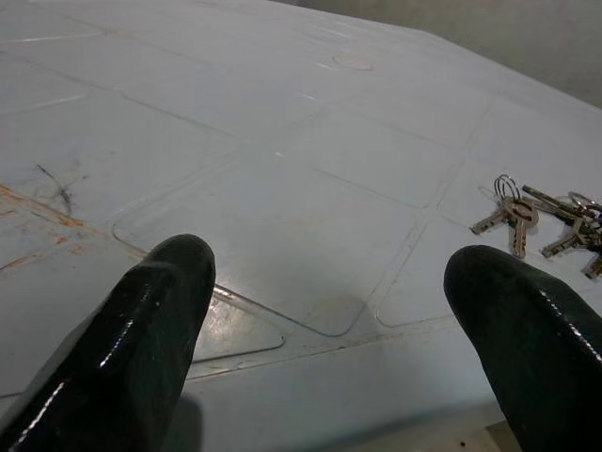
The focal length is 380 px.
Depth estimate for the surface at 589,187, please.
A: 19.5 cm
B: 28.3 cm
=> B
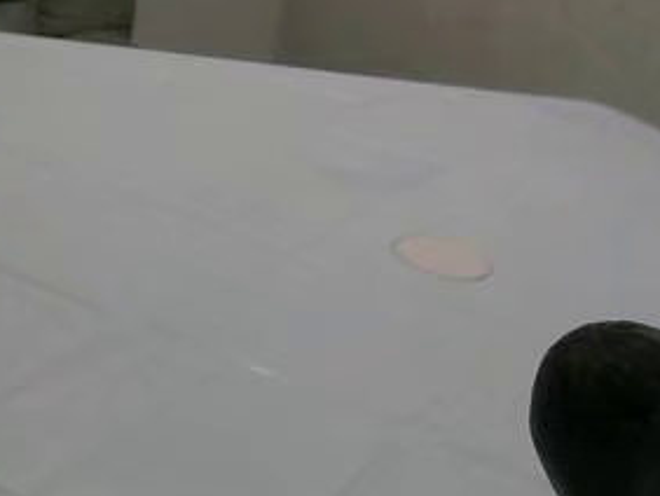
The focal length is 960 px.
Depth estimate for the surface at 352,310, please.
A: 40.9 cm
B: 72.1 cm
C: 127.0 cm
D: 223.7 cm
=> A
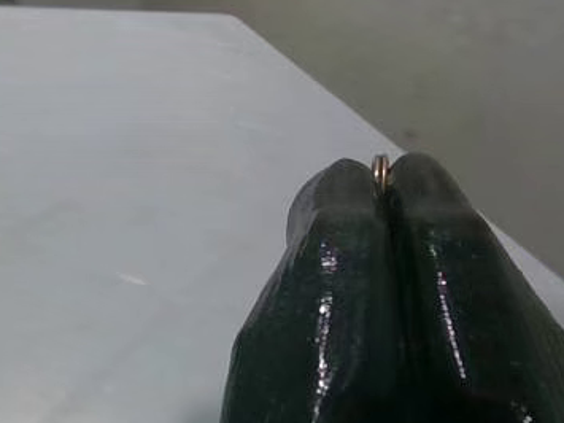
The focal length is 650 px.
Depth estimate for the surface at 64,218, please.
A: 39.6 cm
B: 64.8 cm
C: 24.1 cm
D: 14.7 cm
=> A
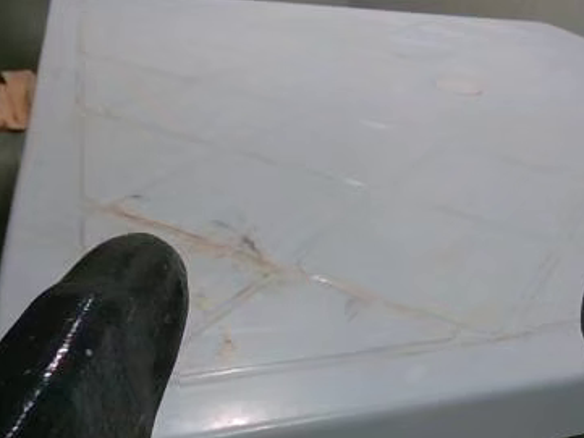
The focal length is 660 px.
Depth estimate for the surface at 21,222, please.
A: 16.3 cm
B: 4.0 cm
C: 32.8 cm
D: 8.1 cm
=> C
